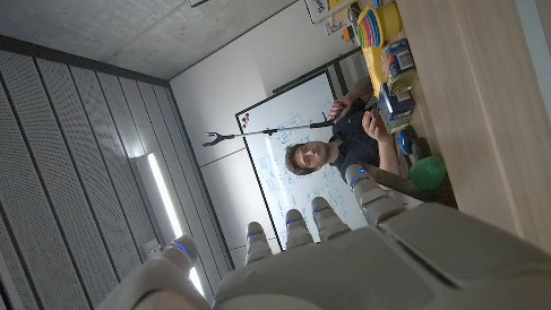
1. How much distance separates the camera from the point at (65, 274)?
1.08 m
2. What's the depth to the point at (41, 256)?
1.01 m
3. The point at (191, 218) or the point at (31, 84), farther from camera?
the point at (191, 218)
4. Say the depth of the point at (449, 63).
0.37 m
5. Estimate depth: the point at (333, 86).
1.99 m
